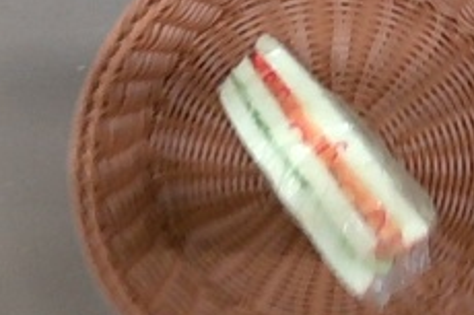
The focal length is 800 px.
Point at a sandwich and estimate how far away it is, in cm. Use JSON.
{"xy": [322, 165], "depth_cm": 39.6}
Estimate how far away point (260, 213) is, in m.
0.488
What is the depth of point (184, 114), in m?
0.475
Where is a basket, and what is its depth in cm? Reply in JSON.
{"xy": [151, 50], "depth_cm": 44.3}
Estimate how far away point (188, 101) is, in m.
0.473
